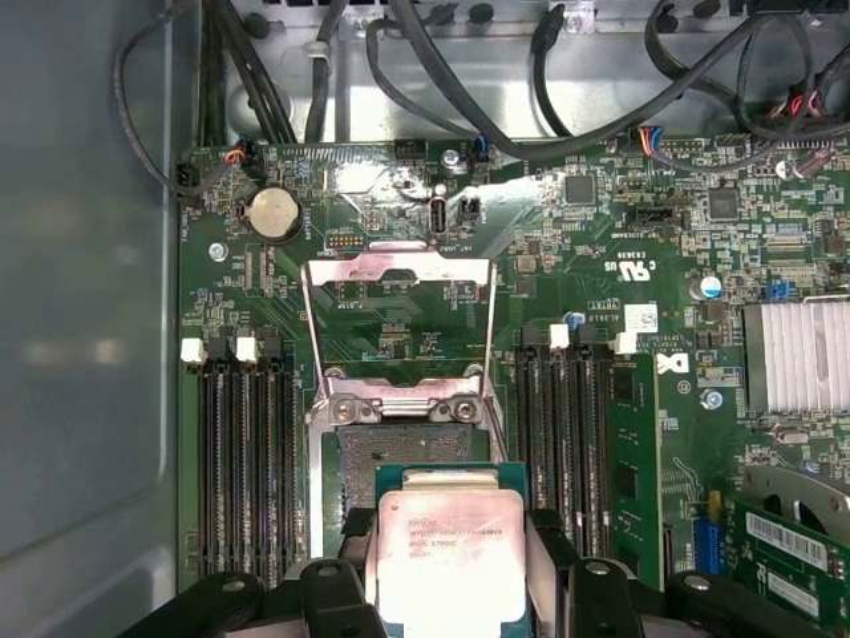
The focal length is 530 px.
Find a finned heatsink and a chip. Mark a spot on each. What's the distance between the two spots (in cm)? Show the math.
Finned heatsink: at (798, 342), depth ≈ 19.5 cm
Chip: at (579, 185), depth ≈ 21.3 cm
Gap in the image plane ≈ 10.0 cm
Depth gap = 21.3 - 19.5 = 1.8 cm
Distance = √(gap in the image plane² + depth gap²) = √(10.0² + 1.8²) = 10.2 cm
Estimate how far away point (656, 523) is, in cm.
17.1
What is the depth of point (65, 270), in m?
0.149
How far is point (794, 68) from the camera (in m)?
0.219
